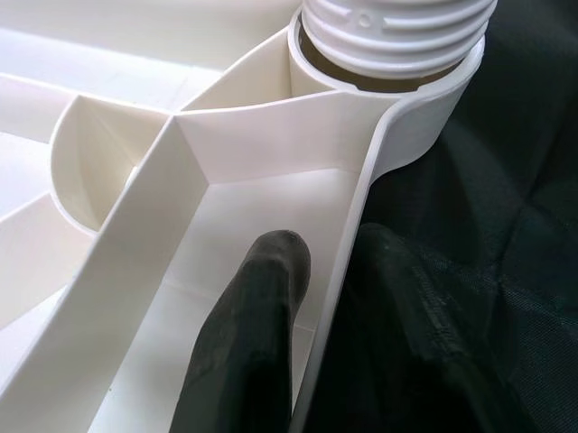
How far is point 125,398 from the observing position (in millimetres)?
110

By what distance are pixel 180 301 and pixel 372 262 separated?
0.07 m

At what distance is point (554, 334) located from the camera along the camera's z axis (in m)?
0.10

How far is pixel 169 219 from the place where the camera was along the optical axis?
124 mm

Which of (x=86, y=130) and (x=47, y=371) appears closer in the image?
(x=47, y=371)

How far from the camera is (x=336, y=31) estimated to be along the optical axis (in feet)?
0.29

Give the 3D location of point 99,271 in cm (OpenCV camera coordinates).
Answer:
(-5.3, 1.5, 9.7)

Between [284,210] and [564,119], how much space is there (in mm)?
103

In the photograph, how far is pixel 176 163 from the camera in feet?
0.40

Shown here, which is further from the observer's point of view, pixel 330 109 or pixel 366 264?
pixel 330 109

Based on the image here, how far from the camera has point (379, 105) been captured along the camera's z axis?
98 mm

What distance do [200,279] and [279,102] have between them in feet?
0.21

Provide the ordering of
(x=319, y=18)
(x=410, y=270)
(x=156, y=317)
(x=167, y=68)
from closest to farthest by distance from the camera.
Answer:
(x=410, y=270)
(x=319, y=18)
(x=156, y=317)
(x=167, y=68)

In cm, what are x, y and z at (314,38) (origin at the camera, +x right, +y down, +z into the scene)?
(0.6, -4.9, 9.9)

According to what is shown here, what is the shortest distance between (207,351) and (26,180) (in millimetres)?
137

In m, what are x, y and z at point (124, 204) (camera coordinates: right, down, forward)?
(-0.048, -0.003, 0.102)

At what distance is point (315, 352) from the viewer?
6.6cm

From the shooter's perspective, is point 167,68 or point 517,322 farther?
point 167,68

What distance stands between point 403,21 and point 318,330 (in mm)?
69

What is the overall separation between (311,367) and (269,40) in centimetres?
9.6

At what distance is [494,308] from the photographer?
10.0 centimetres

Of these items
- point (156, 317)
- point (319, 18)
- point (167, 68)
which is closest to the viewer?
point (319, 18)

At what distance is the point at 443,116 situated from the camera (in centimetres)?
10.9
